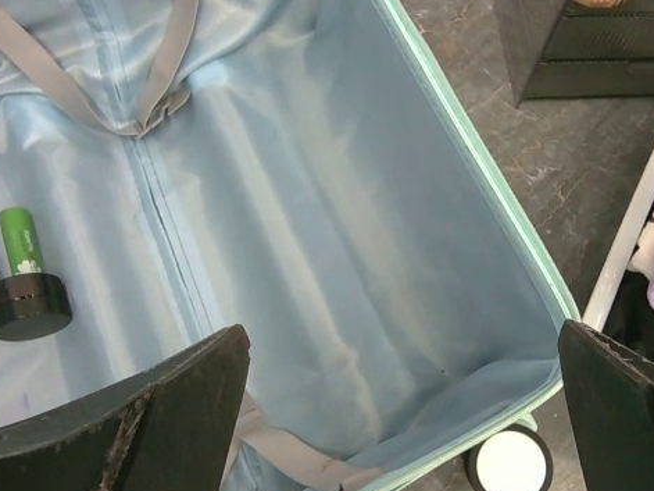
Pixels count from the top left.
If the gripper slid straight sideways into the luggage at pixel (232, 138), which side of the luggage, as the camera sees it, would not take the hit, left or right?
left
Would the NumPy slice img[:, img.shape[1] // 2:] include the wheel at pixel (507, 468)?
yes
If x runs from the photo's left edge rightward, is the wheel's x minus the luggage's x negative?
no
